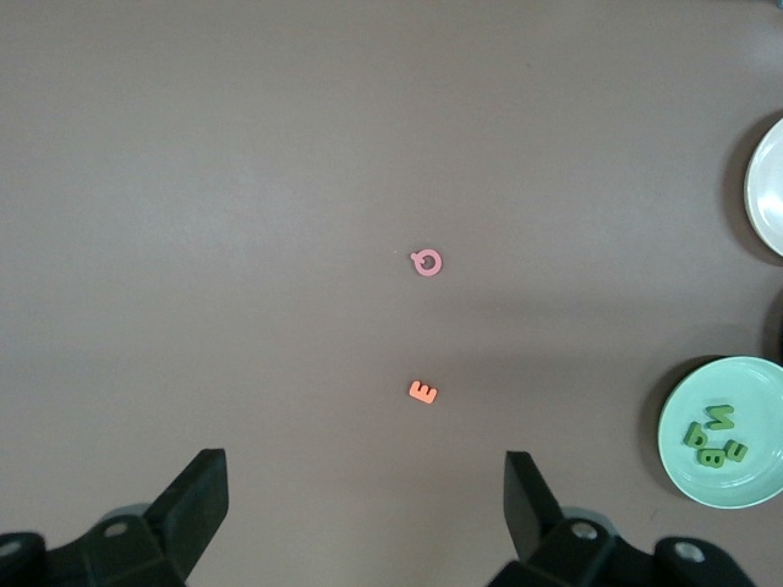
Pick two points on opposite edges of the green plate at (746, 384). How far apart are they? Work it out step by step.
Real size ~ 19.1 cm
Opposite edges: (720, 360), (720, 506)
Size in pixels = 506 - 360 = 146 px
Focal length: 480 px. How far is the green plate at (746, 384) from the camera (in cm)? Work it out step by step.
Distance from the camera = focal length * real size / size in pixels = 480 * 19.1 / 146 = 62.8 cm
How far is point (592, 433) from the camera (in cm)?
61.9
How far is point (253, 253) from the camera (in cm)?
58.6
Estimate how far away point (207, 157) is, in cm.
57.4
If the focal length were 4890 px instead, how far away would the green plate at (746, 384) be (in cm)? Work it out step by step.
Distance from the camera = focal length * real size / size in pixels = 4890 * 19.1 / 146 = 639.7 cm
